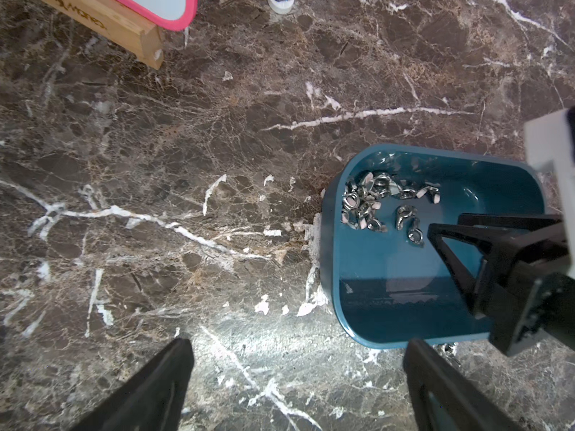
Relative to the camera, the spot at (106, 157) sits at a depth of 217 mm.
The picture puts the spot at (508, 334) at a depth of 142 mm.
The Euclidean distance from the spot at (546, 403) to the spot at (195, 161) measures 557 mm.
